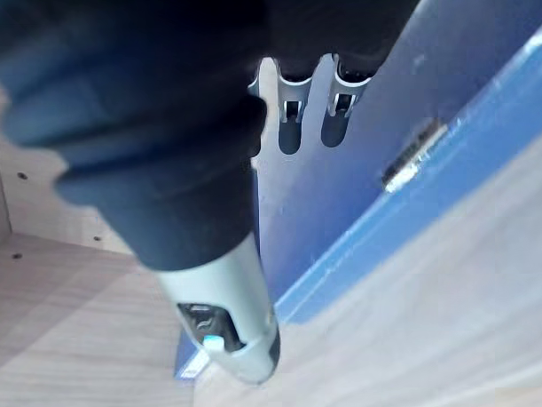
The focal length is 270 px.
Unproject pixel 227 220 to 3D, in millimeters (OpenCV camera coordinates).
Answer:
(-11, 4, 65)

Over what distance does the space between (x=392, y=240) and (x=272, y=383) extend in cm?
17.3

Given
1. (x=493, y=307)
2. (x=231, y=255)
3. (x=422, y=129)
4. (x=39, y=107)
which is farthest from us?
(x=422, y=129)

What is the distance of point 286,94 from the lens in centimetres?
14.2

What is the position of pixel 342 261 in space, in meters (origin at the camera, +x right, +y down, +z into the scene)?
(0.044, 0.036, 0.167)

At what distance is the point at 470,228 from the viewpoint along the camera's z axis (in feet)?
0.402

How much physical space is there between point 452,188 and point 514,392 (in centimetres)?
8.2

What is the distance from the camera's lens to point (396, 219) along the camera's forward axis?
144mm

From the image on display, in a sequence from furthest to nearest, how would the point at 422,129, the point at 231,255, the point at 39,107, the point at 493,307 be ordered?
1. the point at 422,129
2. the point at 493,307
3. the point at 231,255
4. the point at 39,107

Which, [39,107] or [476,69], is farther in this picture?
[476,69]

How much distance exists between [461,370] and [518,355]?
0.023m

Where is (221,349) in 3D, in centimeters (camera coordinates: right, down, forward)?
(-1.5, 4.3, 7.8)

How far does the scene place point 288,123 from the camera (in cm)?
15.7

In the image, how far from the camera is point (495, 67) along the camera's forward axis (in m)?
0.107

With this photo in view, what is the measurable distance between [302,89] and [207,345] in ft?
0.396

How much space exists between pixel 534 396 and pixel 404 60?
0.164 meters

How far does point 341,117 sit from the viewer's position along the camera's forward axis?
15.1 centimetres

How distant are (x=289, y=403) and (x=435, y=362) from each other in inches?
5.29

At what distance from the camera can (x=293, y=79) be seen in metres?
0.129

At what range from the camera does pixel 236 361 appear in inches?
3.15

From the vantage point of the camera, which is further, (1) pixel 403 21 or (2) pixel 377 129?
(2) pixel 377 129

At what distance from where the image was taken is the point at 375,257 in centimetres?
16.1

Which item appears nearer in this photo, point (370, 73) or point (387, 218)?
point (370, 73)
